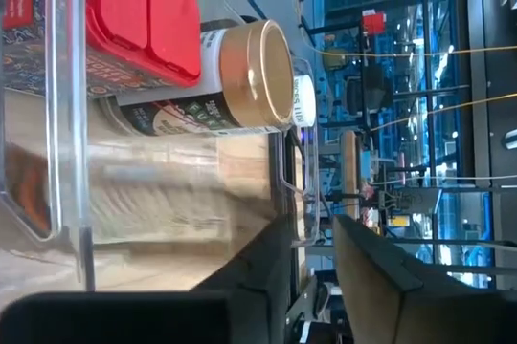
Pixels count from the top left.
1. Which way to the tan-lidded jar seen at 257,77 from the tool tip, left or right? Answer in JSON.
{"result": "left"}
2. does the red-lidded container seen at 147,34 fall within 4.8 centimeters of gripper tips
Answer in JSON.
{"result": false}
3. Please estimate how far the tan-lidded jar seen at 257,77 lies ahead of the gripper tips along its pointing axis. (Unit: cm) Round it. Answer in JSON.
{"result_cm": 7}
